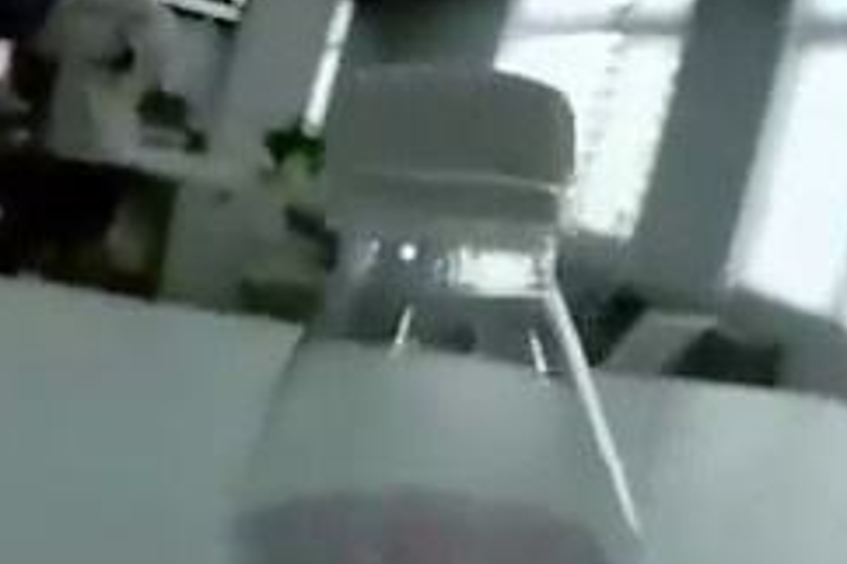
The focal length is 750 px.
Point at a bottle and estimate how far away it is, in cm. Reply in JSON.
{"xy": [432, 527], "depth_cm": 7.8}
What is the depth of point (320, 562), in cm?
7.9
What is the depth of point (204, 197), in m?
3.059
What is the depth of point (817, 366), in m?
2.389
